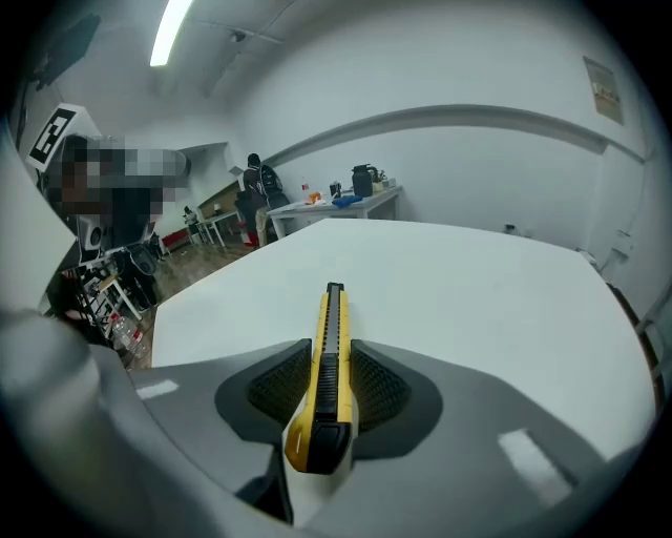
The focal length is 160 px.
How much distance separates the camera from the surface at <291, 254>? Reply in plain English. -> 0.37 m from the camera.
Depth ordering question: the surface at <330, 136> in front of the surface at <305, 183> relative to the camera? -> Yes
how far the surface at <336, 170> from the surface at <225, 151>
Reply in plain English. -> The distance is about 2.56 m.
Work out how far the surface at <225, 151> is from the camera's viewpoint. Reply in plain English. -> Depth: 2.29 m.
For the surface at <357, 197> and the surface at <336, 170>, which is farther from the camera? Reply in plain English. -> The surface at <336, 170>.
